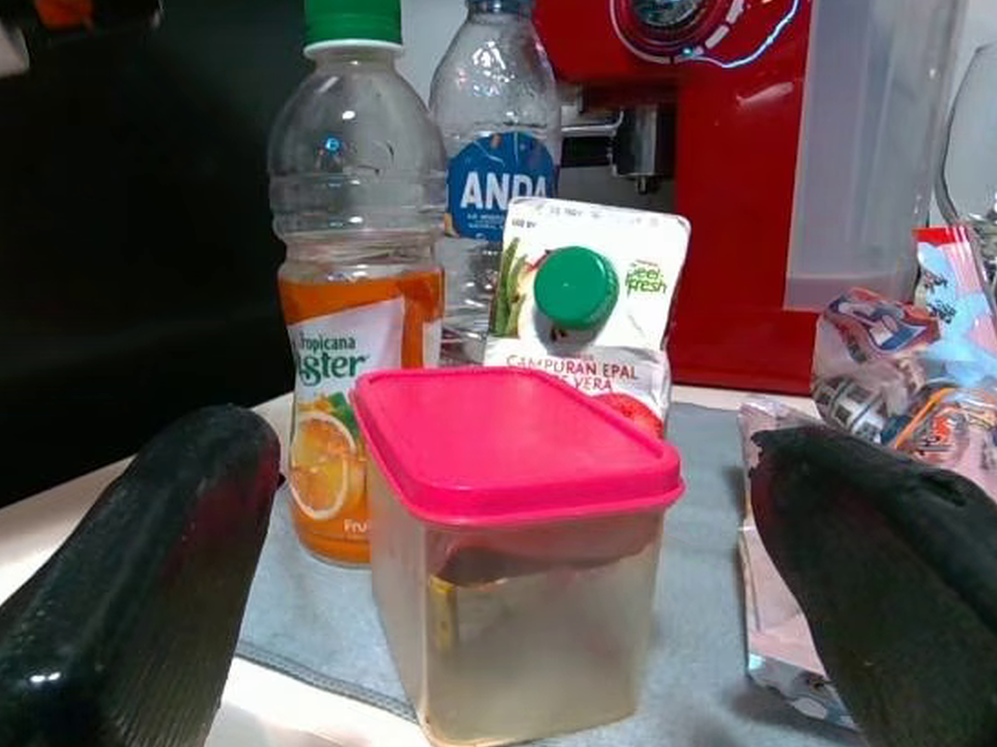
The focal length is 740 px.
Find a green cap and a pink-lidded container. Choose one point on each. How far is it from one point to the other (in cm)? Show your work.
Green cap: at (352, 0), depth: about 22.9 cm
Pink-lidded container: at (518, 498), depth: about 15.9 cm
Offset in the image plane: about 15.1 cm
Depth offset = 22.9 - 15.9 = 7.0 cm
Distance = sqrt(offset in the image plane^2 + depth offset^2) = sqrt(15.1^2 + 7.0^2) = 16.6 cm
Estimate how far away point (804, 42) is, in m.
0.402
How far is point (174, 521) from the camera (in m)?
0.070
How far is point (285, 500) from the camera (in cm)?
29.4
